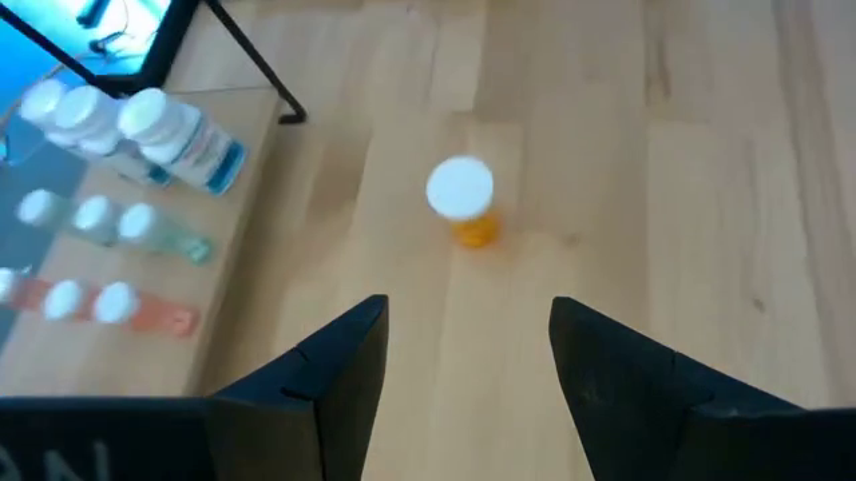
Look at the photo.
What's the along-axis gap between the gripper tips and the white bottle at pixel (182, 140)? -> 235 millimeters
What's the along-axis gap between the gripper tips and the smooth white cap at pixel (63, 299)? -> 163 millimeters
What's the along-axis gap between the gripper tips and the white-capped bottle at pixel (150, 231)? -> 191 millimeters
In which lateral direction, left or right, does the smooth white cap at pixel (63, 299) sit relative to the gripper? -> Left
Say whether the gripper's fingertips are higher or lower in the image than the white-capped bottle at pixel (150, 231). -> Lower
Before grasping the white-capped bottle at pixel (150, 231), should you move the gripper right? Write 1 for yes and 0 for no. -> 0
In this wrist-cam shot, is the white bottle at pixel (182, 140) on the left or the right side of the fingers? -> Left
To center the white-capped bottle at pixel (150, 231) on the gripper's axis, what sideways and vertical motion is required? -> 210 millimeters left / 39 millimeters down
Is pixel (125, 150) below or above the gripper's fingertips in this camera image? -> Above
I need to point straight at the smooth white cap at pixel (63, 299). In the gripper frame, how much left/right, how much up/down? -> 261 millimeters left / 79 millimeters down
